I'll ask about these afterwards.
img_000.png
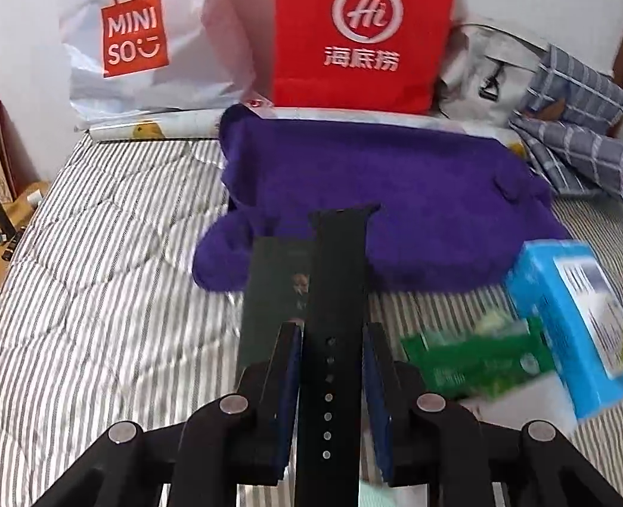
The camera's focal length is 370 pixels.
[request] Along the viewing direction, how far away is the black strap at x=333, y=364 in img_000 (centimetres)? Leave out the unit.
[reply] 11.3
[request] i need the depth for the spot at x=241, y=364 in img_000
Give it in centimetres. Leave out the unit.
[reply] 19.2
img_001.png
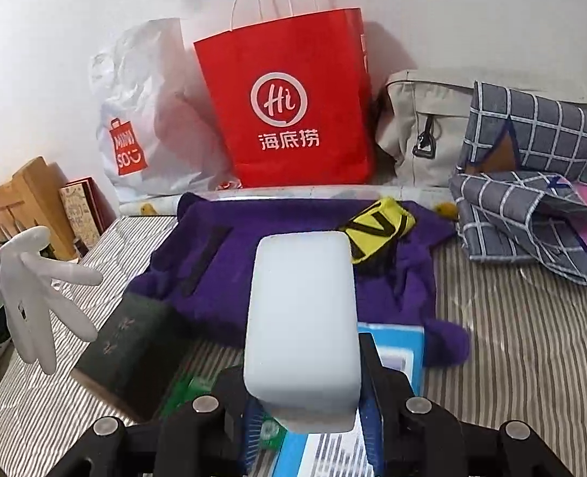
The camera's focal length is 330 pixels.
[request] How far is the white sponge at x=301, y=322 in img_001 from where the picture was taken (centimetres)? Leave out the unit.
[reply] 9.1
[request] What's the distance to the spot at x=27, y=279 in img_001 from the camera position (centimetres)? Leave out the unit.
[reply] 19.5
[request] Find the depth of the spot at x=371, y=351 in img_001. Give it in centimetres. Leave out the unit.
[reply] 10.2
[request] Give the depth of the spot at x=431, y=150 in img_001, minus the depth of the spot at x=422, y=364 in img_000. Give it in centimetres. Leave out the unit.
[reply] 18.9
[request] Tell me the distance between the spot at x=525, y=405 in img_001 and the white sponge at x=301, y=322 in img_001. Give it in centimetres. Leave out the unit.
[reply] 26.1
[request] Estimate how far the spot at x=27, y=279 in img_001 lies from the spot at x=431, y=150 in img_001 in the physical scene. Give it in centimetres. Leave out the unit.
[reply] 48.0
